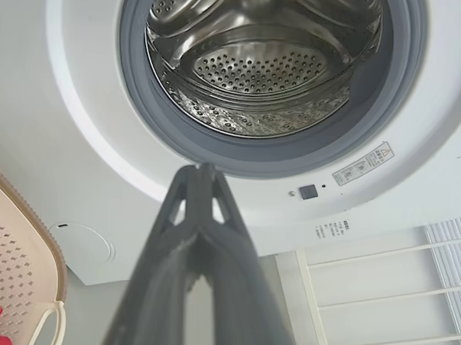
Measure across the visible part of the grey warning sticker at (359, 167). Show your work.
Actual size ≈ 8.3 cm
Endpoints: (337, 181), (391, 148)
Size in pixels = √((391 - 337)² + (181 - 148)²) = 63 px
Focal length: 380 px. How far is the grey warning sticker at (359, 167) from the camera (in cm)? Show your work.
Depth = focal length · actual size / size in pixels = 380 · 8.3 / 63 = 50.1 cm
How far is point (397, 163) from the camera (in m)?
0.495
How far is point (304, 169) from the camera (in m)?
0.523
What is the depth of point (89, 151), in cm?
52.4
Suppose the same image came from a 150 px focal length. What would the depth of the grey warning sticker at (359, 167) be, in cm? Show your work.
Depth = focal length · actual size / size in pixels = 150 · 8.3 / 63 = 19.8 cm
